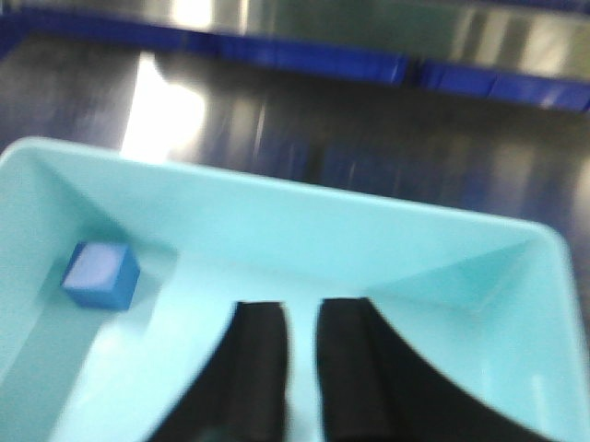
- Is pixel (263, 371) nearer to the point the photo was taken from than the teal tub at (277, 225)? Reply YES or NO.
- YES
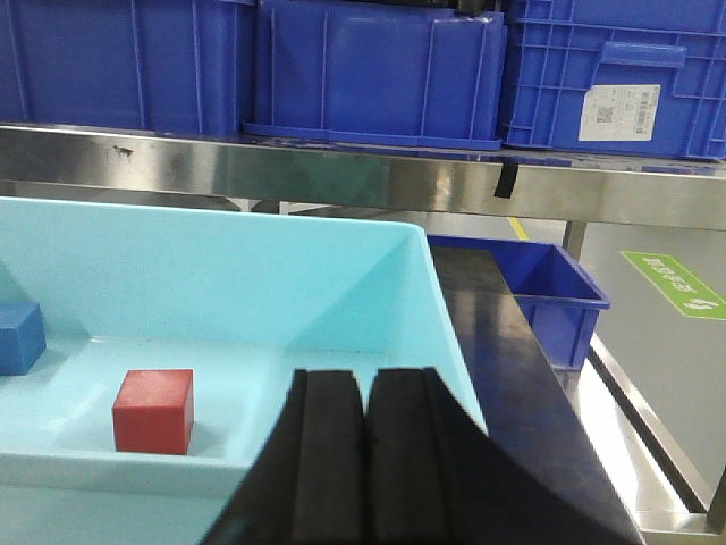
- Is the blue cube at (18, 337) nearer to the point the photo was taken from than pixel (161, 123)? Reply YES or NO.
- YES
